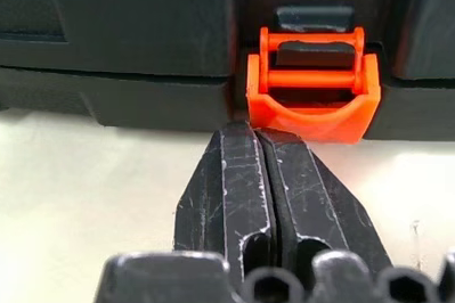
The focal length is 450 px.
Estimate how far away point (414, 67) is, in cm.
9.7
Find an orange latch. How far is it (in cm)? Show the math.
Location: (342, 120)
Endpoints: (248, 85), (379, 85)
Span in the image = 379 − 248 = 131 px
Actual span ≈ 2.8 cm
Distance = focal length × actual span / span in the image = 450 × 2.8 / 131 = 9.6 cm
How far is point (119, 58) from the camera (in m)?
0.10
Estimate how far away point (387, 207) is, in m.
0.12
